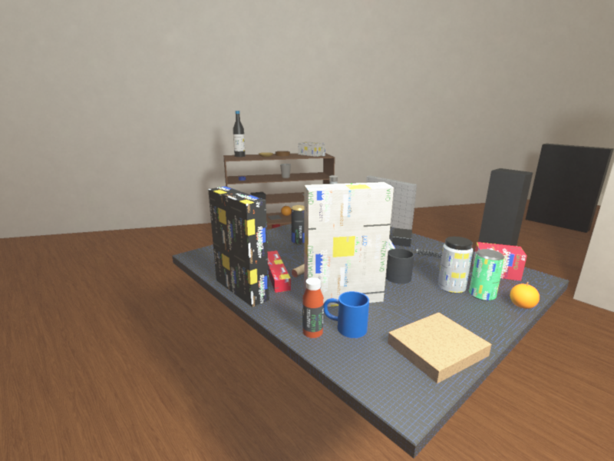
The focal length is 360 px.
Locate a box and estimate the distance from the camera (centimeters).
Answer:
(240, 243), 86.0 centimeters

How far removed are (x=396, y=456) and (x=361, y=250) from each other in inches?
31.73

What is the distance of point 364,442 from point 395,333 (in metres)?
0.726

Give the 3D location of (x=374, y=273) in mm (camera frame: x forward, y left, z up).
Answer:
(885, -167, -106)

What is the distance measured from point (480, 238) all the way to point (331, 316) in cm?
165.5

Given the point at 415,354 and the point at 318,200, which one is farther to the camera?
the point at 318,200

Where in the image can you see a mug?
[399, 266]

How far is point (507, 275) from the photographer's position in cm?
103.6

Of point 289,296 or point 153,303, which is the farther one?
point 153,303

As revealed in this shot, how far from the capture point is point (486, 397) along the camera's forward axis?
4.714 ft

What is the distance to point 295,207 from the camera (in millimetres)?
1249

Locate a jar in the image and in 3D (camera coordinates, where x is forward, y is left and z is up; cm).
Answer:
(455,264), at (92.8, -38.8, -8.9)

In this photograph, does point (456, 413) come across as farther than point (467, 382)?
Yes

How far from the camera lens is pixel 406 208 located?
9.406ft

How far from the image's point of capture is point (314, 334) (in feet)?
2.535

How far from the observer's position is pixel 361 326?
76.9cm

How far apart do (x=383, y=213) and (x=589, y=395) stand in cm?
135.7

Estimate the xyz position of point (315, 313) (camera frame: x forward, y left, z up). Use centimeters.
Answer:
(75.5, -1.7, -17.7)

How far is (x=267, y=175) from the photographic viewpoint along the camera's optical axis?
261.2cm

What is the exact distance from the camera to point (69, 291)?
7.262 feet

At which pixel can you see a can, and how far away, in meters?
(298, 223), 1.253 meters
